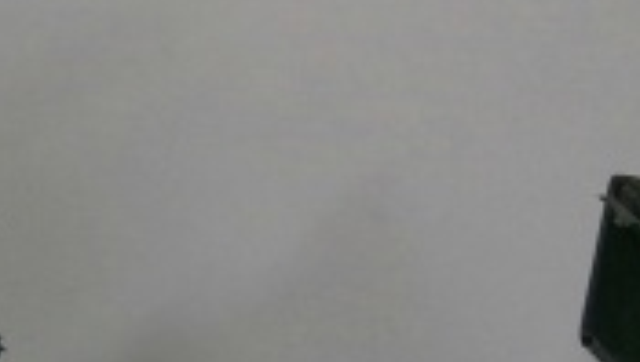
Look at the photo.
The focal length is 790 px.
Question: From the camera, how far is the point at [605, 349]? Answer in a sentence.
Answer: Seen from the camera, the point at [605, 349] lies at a depth of 10.2cm.

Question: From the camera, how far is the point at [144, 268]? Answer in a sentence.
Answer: Seen from the camera, the point at [144, 268] lies at a depth of 14.4cm.

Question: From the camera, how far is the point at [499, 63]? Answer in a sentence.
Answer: Seen from the camera, the point at [499, 63] lies at a depth of 19.4cm.

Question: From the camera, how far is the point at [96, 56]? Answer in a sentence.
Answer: Seen from the camera, the point at [96, 56] lies at a depth of 16.9cm.

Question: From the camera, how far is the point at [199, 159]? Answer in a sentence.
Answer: Seen from the camera, the point at [199, 159] lies at a depth of 16.1cm.

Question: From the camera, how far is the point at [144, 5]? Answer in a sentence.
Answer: Seen from the camera, the point at [144, 5] lies at a depth of 18.0cm.

